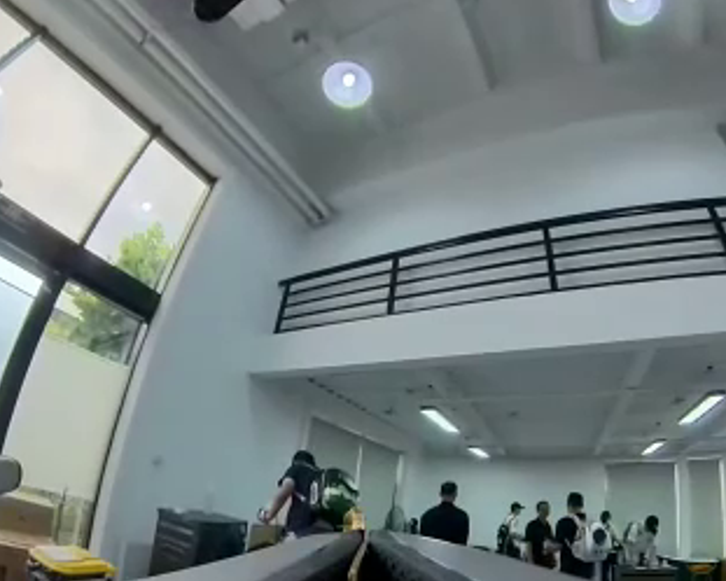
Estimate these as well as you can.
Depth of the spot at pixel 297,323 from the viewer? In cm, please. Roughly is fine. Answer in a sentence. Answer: The spot at pixel 297,323 has a depth from the camera of 413 cm.
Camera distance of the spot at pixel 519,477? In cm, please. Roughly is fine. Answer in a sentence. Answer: Seen from the camera, the spot at pixel 519,477 lies at a depth of 548 cm.
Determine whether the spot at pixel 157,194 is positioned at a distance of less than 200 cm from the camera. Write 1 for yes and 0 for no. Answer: 0
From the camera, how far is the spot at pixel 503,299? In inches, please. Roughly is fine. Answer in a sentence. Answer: The distance between the lens and the spot at pixel 503,299 is 108 in.
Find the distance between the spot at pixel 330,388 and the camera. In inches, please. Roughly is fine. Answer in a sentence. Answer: The z-distance from the camera to the spot at pixel 330,388 is 187 in.
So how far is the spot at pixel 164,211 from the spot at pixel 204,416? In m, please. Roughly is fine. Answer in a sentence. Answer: The 3D distance between the spot at pixel 164,211 and the spot at pixel 204,416 comes to 2.25 m.
